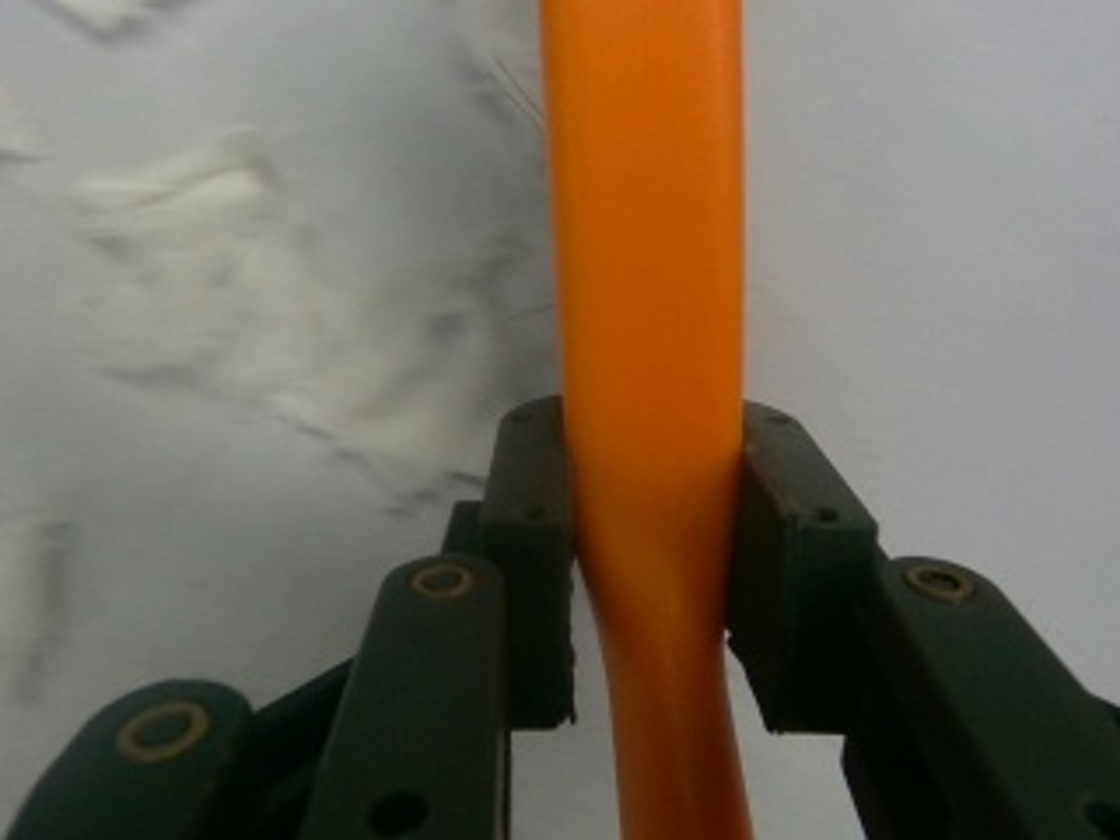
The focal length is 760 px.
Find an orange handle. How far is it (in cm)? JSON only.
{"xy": [642, 61], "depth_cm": 7.8}
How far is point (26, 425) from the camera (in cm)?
14.3
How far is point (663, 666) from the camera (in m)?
0.092
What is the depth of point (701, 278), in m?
0.083
